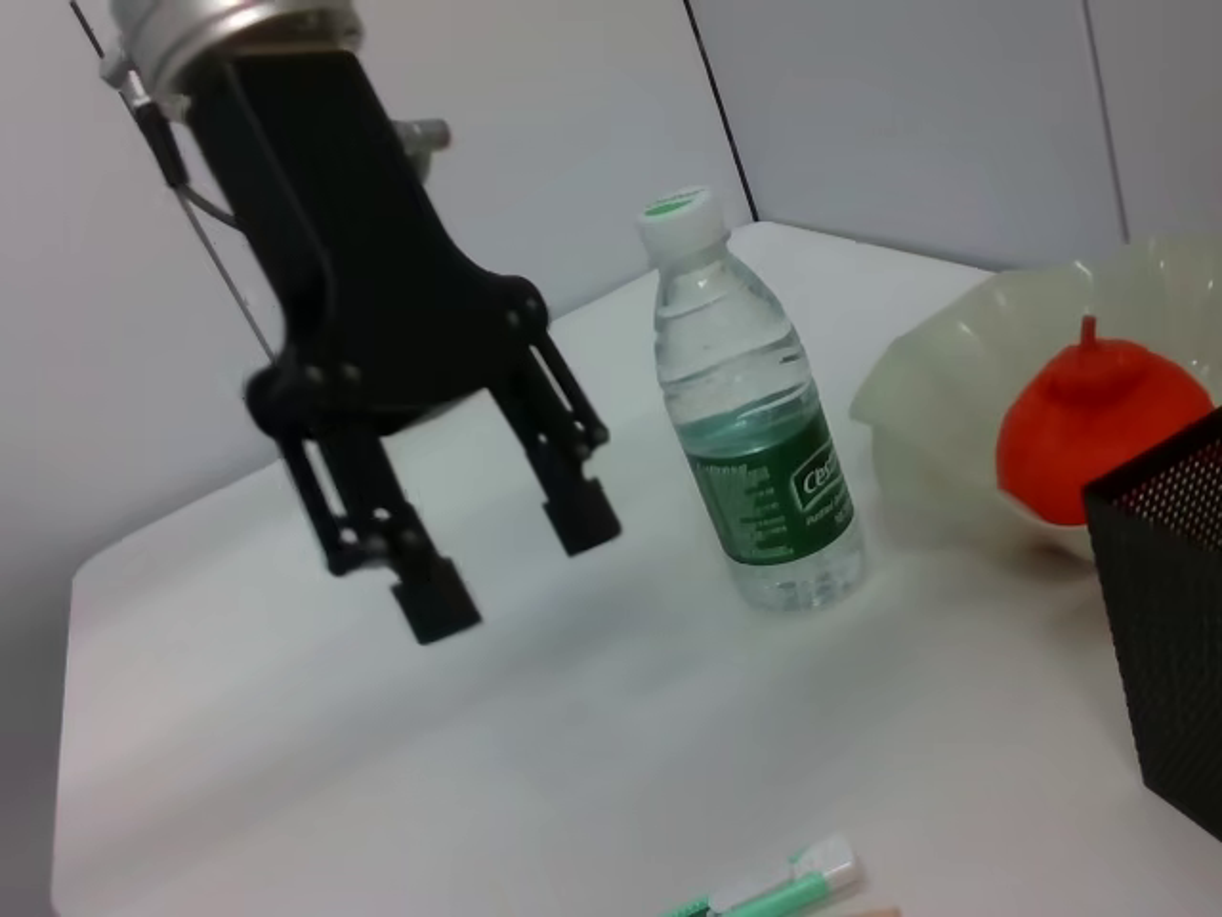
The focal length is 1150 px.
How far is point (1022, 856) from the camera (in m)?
0.349
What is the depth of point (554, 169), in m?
0.897
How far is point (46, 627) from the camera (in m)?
0.862
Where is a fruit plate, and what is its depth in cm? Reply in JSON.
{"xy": [936, 400], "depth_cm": 52.6}
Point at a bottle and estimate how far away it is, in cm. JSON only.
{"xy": [739, 392], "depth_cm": 44.1}
